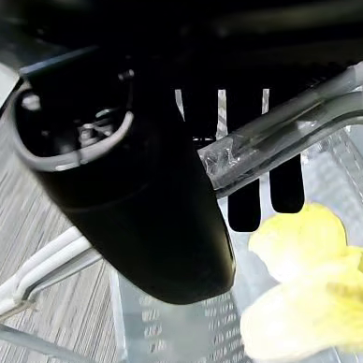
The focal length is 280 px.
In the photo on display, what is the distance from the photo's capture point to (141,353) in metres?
0.251

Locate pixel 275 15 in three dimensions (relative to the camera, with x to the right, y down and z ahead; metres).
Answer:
(0.017, -0.030, 0.048)

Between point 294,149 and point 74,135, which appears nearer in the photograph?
point 74,135

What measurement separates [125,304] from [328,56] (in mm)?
260

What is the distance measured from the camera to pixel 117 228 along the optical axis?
6.5 cm

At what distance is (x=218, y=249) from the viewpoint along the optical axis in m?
0.081

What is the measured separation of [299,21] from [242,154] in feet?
0.146

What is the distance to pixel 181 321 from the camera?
0.286m

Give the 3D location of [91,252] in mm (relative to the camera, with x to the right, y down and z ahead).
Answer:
(-40, 32, 136)

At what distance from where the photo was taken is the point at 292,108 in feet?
0.264

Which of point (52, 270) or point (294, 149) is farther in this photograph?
point (52, 270)

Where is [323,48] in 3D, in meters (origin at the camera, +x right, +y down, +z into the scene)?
(0.029, -0.028, 0.055)

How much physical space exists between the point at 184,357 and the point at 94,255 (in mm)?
189

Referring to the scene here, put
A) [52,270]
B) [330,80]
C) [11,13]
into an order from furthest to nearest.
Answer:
[52,270] > [330,80] > [11,13]

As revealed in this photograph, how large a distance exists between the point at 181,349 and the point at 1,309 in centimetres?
16.5

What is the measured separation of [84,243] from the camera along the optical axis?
0.134 m

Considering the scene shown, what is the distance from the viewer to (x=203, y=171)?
7.0 centimetres

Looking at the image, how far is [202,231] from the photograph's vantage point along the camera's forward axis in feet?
0.239

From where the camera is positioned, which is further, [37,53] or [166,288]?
[166,288]

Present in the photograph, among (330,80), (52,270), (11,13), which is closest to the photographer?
(11,13)

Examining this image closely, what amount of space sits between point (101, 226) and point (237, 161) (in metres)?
0.045

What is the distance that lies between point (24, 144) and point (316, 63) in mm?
65

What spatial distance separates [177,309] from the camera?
0.949 ft
